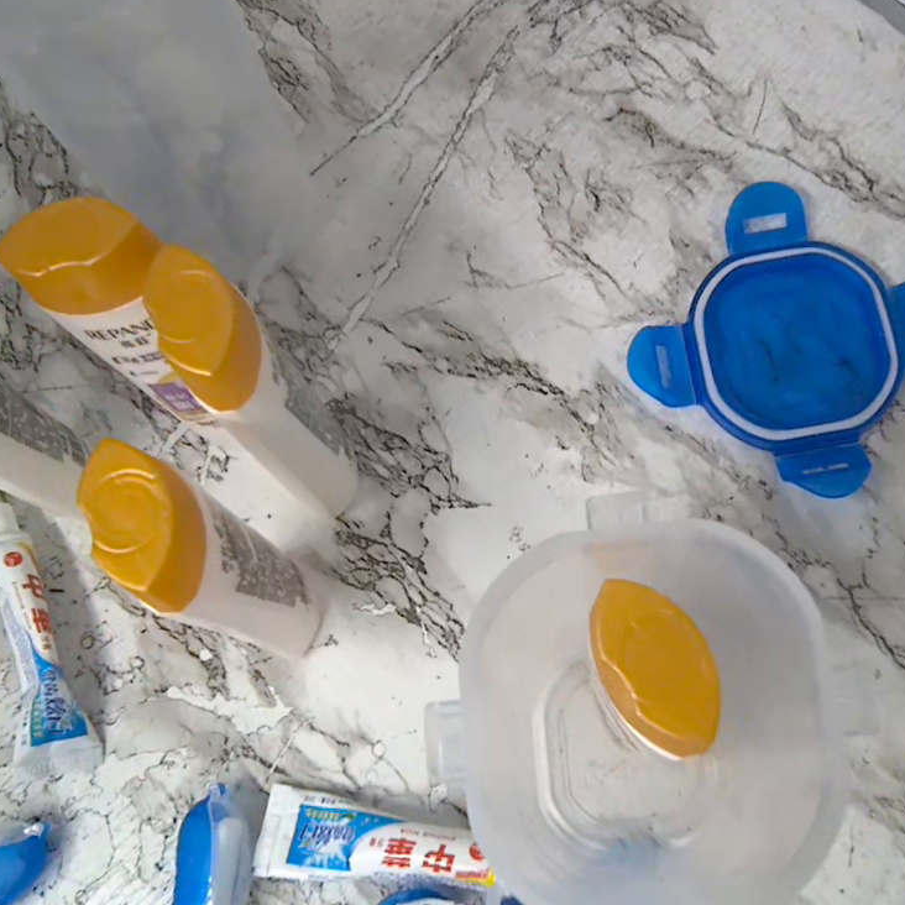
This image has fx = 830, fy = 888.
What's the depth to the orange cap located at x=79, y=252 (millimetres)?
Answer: Seen from the camera, the orange cap located at x=79, y=252 lies at a depth of 226 mm.
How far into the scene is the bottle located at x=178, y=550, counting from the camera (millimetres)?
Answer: The range from the camera to the bottle located at x=178, y=550 is 209 mm.
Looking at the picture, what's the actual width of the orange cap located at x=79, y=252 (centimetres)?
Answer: The true width of the orange cap located at x=79, y=252 is 3.6 cm.
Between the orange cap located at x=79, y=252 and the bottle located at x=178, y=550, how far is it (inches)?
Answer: distance from the bottle located at x=178, y=550 to the orange cap located at x=79, y=252 is roughly 3.3 in
